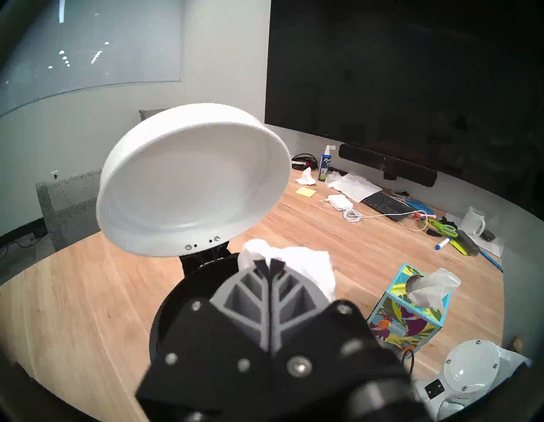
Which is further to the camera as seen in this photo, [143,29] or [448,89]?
[143,29]

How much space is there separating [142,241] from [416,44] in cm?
108.8

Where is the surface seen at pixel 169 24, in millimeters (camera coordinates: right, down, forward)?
(-1038, -1888, 1727)

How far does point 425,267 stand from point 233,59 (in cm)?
181.2

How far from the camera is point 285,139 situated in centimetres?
143.7

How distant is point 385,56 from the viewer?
29.81 inches

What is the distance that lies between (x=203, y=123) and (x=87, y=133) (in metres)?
2.381

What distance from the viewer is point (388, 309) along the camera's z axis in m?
0.354

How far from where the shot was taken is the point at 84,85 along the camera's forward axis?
4.771 ft

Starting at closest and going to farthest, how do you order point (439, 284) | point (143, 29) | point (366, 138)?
point (439, 284) → point (366, 138) → point (143, 29)

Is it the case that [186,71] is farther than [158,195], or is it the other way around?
[186,71]

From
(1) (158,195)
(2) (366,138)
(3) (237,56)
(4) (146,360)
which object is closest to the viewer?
(1) (158,195)

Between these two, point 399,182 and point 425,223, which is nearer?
point 425,223

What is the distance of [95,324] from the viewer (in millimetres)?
359

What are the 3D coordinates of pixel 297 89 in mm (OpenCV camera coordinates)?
(150, -666, 1104)

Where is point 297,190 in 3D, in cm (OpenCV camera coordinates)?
(12.6, -8.9, 97.4)

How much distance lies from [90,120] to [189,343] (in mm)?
2455

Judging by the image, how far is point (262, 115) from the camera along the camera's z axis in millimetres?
1495

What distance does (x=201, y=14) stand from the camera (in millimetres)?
1555

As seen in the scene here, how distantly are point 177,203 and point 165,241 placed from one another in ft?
0.149

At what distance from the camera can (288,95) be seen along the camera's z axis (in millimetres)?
1151

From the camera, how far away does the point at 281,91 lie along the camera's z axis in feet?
3.854

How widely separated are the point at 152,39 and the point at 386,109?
225.6 centimetres
